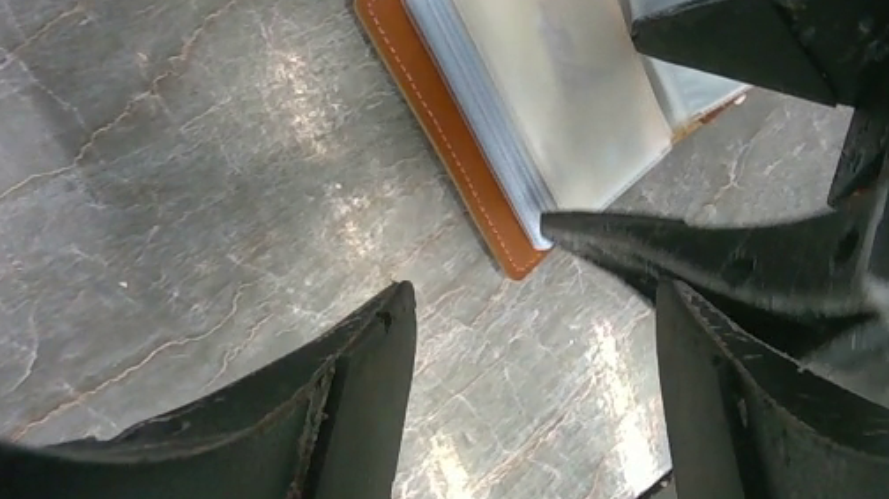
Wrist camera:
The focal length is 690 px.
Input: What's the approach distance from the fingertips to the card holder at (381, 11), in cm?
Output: 8.2 centimetres
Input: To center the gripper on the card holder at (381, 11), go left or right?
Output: left
